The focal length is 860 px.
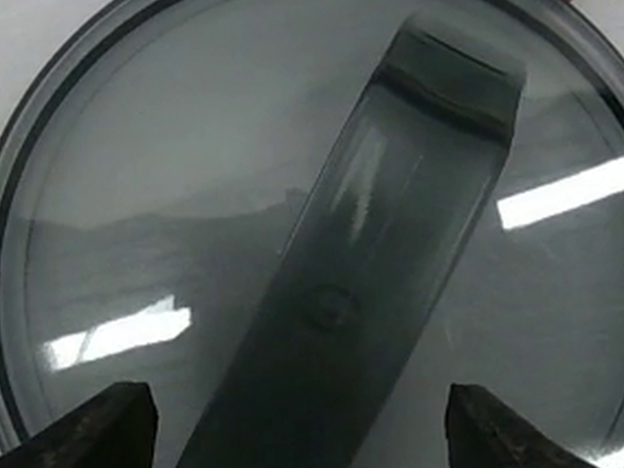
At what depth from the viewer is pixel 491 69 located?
0.519 feet

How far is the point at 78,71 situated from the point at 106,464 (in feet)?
0.285

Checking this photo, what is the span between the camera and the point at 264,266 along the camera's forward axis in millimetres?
171

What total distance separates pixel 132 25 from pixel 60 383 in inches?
2.88

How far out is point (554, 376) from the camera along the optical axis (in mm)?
170

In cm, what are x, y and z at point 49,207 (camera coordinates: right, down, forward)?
(-5.3, -0.5, 17.4)

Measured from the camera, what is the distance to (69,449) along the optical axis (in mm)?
108

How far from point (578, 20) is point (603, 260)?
46 millimetres

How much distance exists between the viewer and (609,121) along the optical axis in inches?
6.53

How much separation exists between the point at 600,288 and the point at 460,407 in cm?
5.3

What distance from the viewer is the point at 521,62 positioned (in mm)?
165

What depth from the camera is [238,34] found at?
0.171 m

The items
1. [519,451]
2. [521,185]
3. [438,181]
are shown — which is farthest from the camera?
[521,185]

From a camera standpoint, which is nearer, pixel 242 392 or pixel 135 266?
pixel 242 392

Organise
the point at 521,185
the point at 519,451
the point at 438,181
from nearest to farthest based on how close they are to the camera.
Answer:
the point at 519,451, the point at 438,181, the point at 521,185

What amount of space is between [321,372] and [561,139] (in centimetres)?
6.7

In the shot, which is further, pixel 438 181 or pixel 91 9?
pixel 91 9

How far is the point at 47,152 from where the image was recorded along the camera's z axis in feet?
0.570

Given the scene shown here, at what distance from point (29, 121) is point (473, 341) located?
0.098 m

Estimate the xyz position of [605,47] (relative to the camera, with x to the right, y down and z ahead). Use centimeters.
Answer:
(5.6, -3.5, 16.6)

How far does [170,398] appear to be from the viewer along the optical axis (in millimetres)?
172

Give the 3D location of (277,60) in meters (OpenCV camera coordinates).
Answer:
(-0.007, -0.033, 0.171)

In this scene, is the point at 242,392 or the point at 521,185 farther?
the point at 521,185
